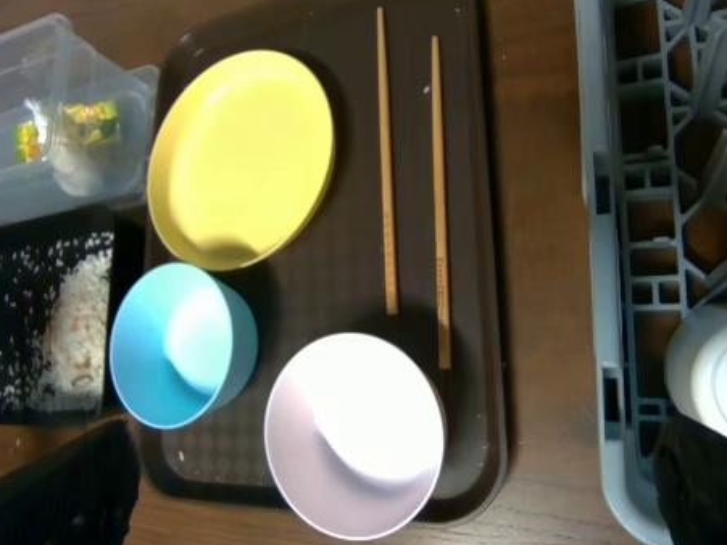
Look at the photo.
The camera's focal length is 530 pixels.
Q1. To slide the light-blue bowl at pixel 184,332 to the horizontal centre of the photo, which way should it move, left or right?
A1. right

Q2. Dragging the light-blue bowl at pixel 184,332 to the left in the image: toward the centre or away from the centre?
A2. away from the centre

